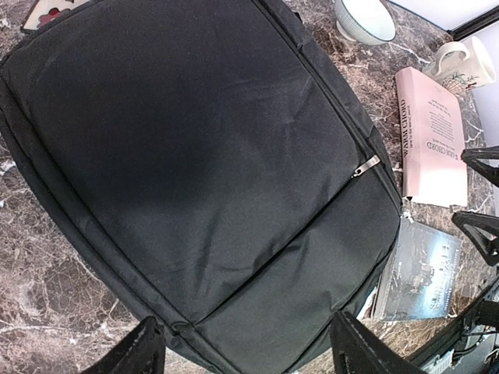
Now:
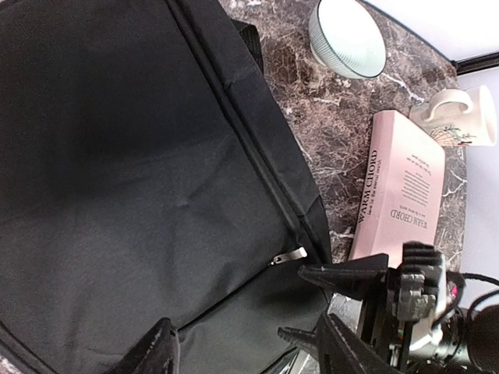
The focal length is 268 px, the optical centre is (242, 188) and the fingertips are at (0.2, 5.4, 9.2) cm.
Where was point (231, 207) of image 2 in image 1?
[322, 126]
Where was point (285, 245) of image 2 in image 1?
[360, 161]
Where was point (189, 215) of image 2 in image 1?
[297, 129]
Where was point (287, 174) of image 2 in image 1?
[350, 107]
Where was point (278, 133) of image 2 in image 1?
[339, 79]
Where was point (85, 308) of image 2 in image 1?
[220, 214]
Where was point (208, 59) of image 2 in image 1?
[283, 30]
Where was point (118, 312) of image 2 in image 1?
[251, 213]
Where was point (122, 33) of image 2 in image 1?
[230, 9]
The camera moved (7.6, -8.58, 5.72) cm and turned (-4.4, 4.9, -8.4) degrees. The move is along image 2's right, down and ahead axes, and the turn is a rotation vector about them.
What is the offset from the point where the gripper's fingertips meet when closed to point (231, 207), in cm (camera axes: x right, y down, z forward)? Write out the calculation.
Same point in image 1: (322, 126)
Lens distortion: small
With the camera's turn undone = (322, 126) rotated by (4.4, -4.9, 8.4) degrees = (309, 116)
Parallax in y = 116 - 207 = -91 px
Pixels from centre = 116 - 188 = -72 px
Depth = (focal length * move down - pixels from centre * move ahead) / parallax = (268 * (-8.58) - (-72) * 5.72) / (-91) = (-2299.44 - (-411.84)) / (-91) = -1887.6 / (-91) = 20.7 cm
Right of the camera = (x - centre x) * depth / focal length = (231 - 242) * 20.7 / 268 = -0.8 cm
Down from the camera = (y - centre y) * depth / focal length = (207 - 188) * 20.7 / 268 = 1.5 cm
Offset = (right, down, depth) - fingertips = (-0.8, 1.5, 20.7) - (0.2, 5.4, 9.2) = (-1.0, -3.9, 11.5) cm
Would closing now pinch that exact spot? no
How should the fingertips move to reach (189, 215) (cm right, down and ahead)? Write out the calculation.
Same point in image 1: (297, 129)
Lens distortion: small
With the camera's turn undone = (297, 129) rotated by (4.4, -4.9, 8.4) degrees = (284, 115)
Parallax in y = 115 - 215 = -100 px
Pixels from centre = 115 - 188 = -73 px
Depth = (focal length * move down - pixels from centre * move ahead) / parallax = (268 * (-8.58) - (-73) * 5.72) / (-100) = (-2299.44 - (-417.56)) / (-100) = -1881.88 / (-100) = 18.8 cm
Right of the camera = (x - centre x) * depth / focal length = (189 - 242) * 18.8 / 268 = -3.7 cm
Down from the camera = (y - centre y) * depth / focal length = (215 - 188) * 18.8 / 268 = 1.9 cm
Offset = (right, down, depth) - fingertips = (-3.7, 1.9, 18.8) - (0.2, 5.4, 9.2) = (-3.9, -3.5, 9.6) cm
Would closing now pinch that exact spot? no
